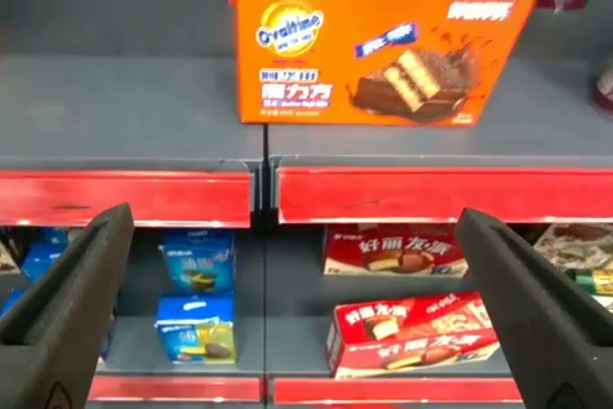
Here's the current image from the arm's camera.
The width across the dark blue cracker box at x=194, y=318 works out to 0.095 meters.
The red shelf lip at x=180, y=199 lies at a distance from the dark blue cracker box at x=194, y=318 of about 0.271 meters.
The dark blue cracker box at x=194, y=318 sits 0.528 meters from the camera.
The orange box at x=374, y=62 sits 0.272 meters from the camera.
